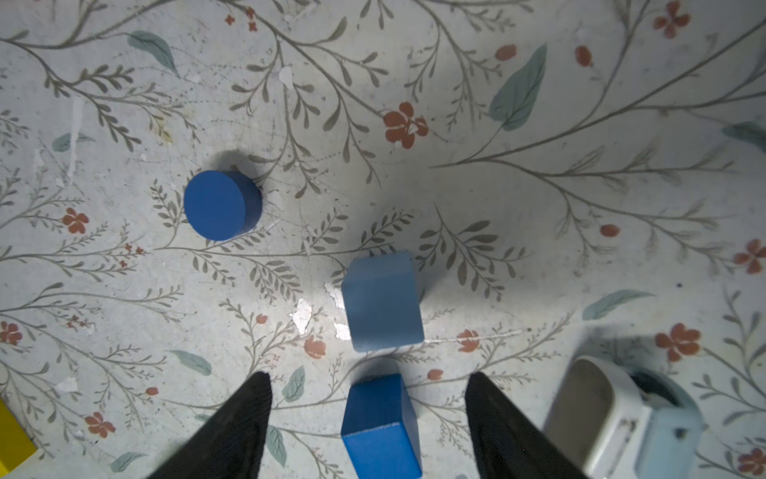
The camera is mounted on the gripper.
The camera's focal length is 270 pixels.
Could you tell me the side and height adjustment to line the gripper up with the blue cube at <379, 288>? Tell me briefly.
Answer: Adjust 0.5 centimeters right and 2.2 centimeters up.
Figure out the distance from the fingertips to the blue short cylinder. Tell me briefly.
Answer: It's 9.5 centimeters.
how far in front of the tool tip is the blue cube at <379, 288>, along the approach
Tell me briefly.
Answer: 2.4 centimeters ahead.
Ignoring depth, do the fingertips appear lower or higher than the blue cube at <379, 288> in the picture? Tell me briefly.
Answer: The fingertips are lower in the picture.
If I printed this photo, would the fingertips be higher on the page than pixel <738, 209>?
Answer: No.
